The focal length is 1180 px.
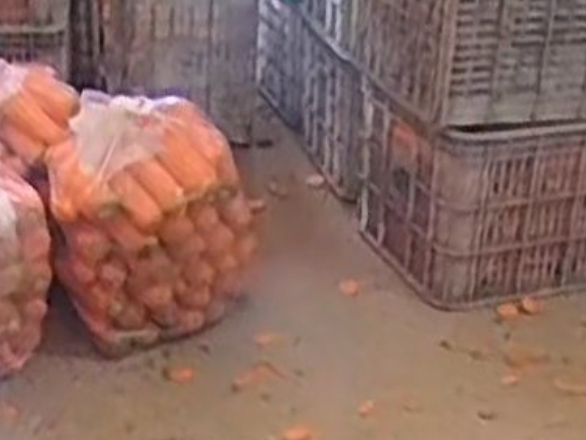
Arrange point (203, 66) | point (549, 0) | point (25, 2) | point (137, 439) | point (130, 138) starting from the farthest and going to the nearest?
point (203, 66)
point (25, 2)
point (549, 0)
point (130, 138)
point (137, 439)

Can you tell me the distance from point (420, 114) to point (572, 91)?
0.260m

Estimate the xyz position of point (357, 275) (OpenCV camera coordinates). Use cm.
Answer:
(10.4, 8.9, 190.1)

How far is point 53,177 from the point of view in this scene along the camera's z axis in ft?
5.388

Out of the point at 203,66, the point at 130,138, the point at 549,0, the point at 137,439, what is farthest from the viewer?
the point at 203,66

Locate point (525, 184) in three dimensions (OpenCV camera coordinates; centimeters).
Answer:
(36.8, -5.5, 186.4)

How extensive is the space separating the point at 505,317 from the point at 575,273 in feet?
0.708

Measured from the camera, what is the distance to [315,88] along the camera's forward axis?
2.483 metres

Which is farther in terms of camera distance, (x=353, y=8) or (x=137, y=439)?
(x=353, y=8)

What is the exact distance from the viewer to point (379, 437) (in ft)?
5.068

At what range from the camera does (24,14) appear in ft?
7.249

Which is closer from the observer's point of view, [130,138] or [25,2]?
[130,138]

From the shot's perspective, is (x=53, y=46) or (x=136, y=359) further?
(x=53, y=46)

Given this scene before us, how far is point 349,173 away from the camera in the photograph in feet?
7.382

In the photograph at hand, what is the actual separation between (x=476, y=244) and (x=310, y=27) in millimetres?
839

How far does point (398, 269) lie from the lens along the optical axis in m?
2.028

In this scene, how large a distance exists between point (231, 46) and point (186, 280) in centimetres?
97.8

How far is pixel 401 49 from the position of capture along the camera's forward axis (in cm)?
189.4

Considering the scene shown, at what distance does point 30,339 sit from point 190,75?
3.209 ft

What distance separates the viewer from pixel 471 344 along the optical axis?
69.81 inches

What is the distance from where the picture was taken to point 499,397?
5.272 feet

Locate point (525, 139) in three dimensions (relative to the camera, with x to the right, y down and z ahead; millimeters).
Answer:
(358, -123, 1813)

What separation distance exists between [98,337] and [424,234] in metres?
0.565
